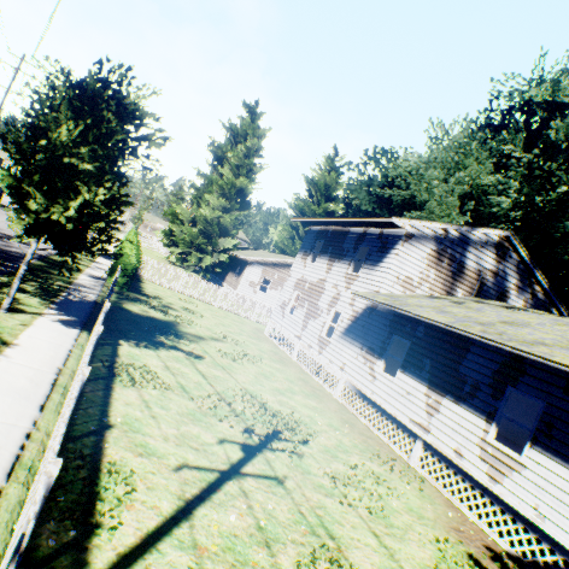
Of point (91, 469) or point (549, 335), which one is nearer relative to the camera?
point (91, 469)

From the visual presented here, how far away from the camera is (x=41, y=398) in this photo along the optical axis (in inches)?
272

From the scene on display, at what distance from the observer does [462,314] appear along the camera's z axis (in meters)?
13.7

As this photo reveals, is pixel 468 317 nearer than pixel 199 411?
No

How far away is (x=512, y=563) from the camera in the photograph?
9.18m

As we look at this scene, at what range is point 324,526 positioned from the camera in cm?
723

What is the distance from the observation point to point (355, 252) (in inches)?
792

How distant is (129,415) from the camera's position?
7.94m

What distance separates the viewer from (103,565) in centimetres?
445

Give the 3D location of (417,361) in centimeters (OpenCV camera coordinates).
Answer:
(467, 266, 1388)

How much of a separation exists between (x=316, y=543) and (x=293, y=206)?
4479 centimetres

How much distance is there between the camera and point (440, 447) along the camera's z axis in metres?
11.8

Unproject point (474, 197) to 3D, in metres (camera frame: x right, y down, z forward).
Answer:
(16.47, -7.67, 33.72)

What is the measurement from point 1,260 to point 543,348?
18.7 metres

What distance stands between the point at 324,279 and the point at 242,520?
53.5 feet

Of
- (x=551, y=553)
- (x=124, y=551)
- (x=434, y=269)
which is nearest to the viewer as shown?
(x=124, y=551)

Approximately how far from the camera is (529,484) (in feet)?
31.4

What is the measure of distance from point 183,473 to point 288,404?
6880mm

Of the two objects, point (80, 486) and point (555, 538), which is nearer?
point (80, 486)

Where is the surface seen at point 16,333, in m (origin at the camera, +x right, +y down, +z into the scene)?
(-6.39, 1.15, 9.05)

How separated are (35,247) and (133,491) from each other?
730 cm

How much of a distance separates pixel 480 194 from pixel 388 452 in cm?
2656

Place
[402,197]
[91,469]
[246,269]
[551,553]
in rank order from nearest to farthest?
[91,469] < [551,553] < [402,197] < [246,269]
